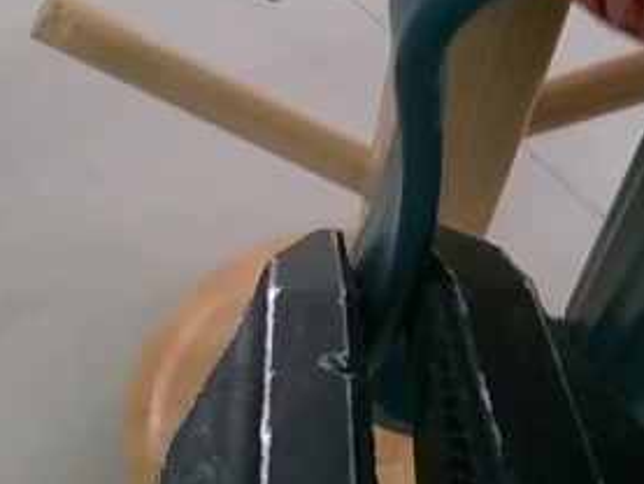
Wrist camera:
### Estimate the distance from the camera to pixel (354, 345).
2.9 inches

### Along the viewing direction, how far away is pixel (189, 282)?
10.6 inches

### What's the 3D distance pixel (61, 296) to pixel (410, 161)?
8.0 inches

### Could you estimate how far pixel (61, 296) is from the camera?
10.4 inches

